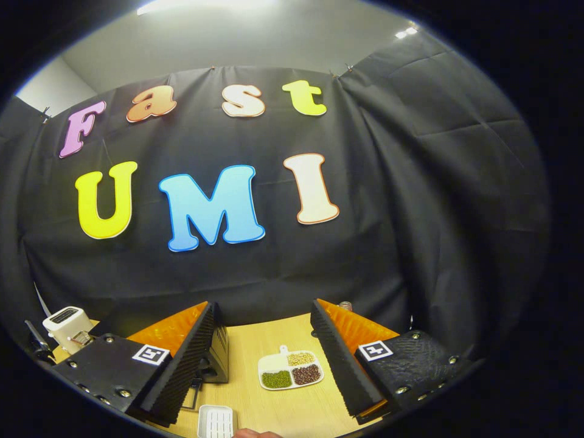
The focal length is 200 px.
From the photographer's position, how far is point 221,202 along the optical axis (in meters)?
0.617

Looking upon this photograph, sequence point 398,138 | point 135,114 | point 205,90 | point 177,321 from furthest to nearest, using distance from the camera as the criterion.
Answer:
point 398,138, point 205,90, point 135,114, point 177,321

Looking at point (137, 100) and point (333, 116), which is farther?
point (333, 116)

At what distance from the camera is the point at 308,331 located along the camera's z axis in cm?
51.8

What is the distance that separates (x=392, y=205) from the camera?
2.541 ft

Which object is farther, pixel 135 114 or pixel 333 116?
pixel 333 116

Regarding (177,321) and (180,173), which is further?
(180,173)

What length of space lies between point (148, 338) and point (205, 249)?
1.837 ft

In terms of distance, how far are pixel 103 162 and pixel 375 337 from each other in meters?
0.910

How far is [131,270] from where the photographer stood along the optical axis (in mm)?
485

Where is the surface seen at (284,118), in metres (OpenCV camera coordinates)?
(-0.015, -0.496, 0.745)

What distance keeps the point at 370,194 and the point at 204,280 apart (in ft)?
2.467

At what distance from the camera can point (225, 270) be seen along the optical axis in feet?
1.945

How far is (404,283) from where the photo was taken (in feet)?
2.376

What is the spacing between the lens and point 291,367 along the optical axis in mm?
353

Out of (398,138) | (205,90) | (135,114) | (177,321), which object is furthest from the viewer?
(398,138)

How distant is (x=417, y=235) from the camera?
0.674 meters

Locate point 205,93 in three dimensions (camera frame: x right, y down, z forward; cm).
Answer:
(-34.6, -63.7, 63.0)

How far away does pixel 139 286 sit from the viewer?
484 mm

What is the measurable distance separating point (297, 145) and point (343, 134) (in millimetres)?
269

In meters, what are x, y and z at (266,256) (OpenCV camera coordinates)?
(-0.085, 0.143, 0.640)

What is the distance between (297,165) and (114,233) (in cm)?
74.1
